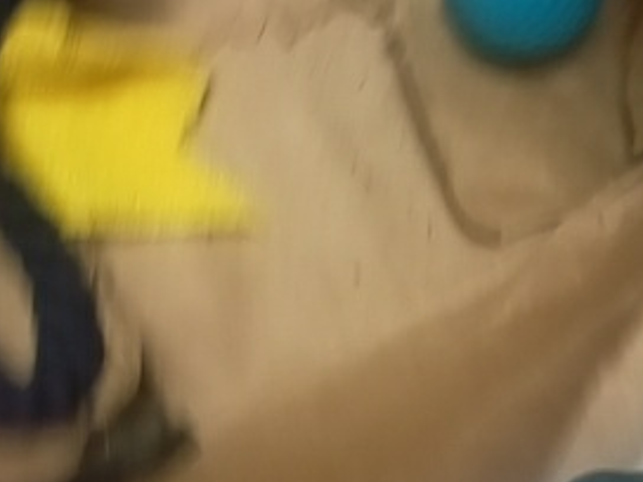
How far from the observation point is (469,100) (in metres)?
0.25

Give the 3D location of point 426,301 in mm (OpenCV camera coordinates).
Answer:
(32, 18, 242)

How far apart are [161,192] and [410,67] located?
0.09m

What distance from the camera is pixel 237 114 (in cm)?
24.7

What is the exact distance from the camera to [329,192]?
0.25 metres

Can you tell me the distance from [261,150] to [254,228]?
0.03m

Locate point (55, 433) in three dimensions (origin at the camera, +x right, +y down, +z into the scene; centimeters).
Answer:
(-7.7, 5.7, 22.0)

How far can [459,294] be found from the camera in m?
0.24

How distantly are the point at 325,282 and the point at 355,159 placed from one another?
4.0 centimetres

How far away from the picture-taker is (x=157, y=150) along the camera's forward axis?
23.6cm

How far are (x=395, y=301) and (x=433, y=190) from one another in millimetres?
37

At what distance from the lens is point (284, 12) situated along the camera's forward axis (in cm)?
25.2

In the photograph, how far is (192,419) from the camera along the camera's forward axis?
230mm

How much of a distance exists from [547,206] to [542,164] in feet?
0.04

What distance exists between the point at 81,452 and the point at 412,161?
13.4 centimetres

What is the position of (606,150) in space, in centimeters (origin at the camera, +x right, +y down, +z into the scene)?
(8.8, -2.8, 25.3)

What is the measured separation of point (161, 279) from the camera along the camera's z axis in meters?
0.24

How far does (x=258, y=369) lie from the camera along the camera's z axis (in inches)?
9.25
